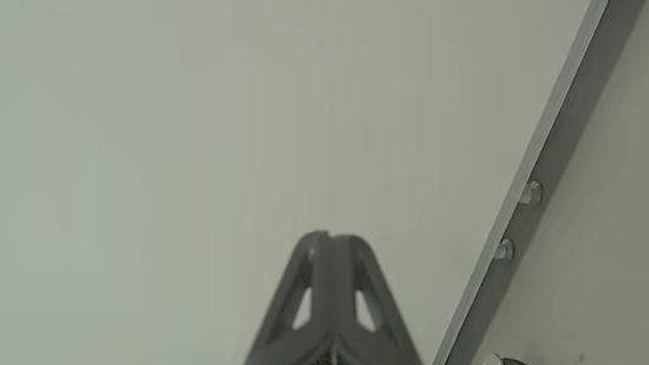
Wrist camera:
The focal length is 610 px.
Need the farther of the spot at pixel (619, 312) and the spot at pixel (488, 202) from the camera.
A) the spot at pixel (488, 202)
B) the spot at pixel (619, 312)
A
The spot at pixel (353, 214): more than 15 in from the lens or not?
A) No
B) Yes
B
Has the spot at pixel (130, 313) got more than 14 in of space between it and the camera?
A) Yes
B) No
A
